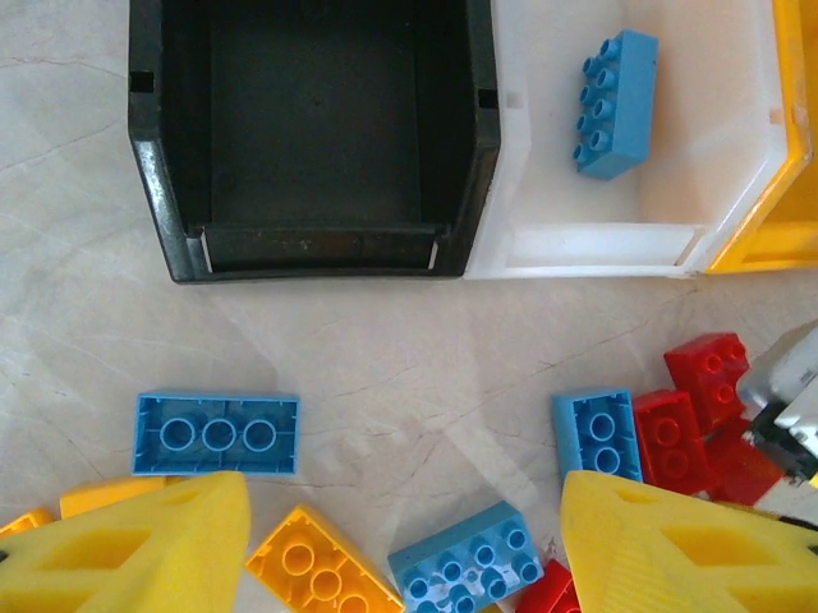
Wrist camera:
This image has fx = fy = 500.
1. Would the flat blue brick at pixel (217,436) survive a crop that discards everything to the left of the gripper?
No
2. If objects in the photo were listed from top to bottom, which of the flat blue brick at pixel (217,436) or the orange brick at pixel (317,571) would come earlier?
The flat blue brick
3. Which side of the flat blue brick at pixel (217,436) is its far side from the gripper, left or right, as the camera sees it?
Left
